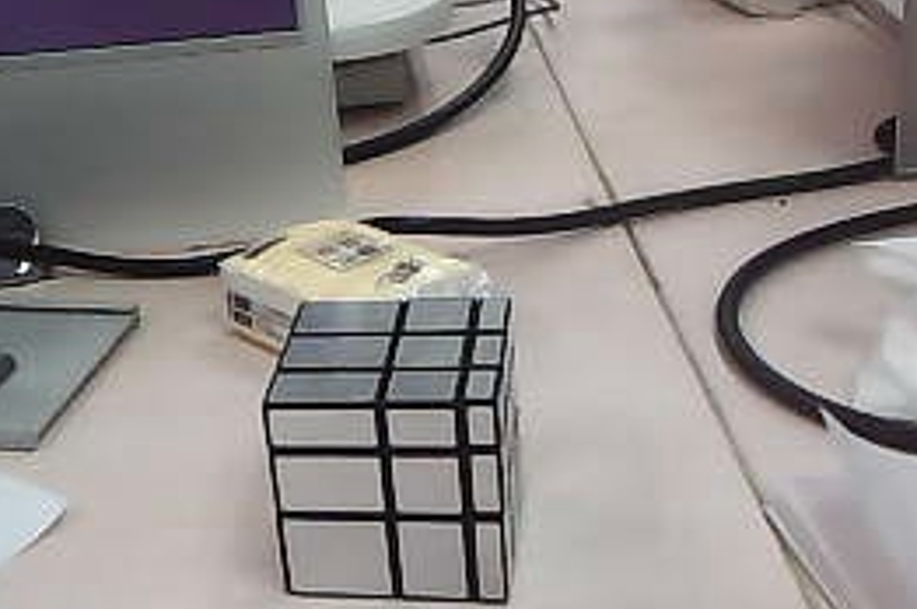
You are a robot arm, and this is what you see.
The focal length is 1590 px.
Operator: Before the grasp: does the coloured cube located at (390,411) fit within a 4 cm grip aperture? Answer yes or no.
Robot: No
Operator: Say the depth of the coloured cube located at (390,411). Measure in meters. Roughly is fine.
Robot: Roughly 0.38 m from the viewpoint.
